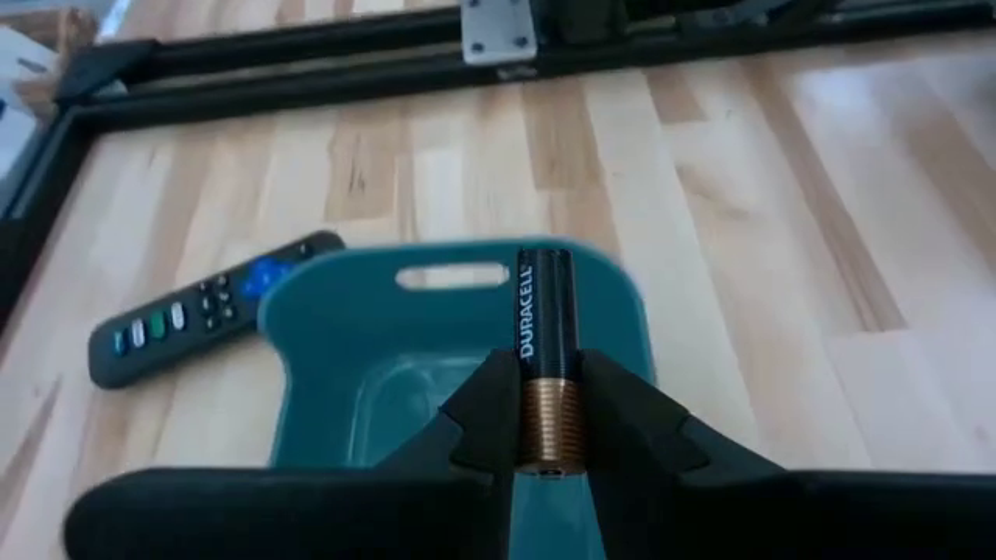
What would you say the width of the battery is? Round it.
=> Approx. 1 cm.
Tell me how far into the scene the black remote sits, measured from the camera. Round it.
=> Approx. 25 cm.
Which of the two, the teal bin or the battery, is further from the camera?
=> The teal bin.
I need the actual distance from the teal bin at 382,344 to the black remote at 171,329, not the on-screen one. Round it.
=> Approx. 11 cm.
length the battery please
Round it.
=> Approx. 5 cm.
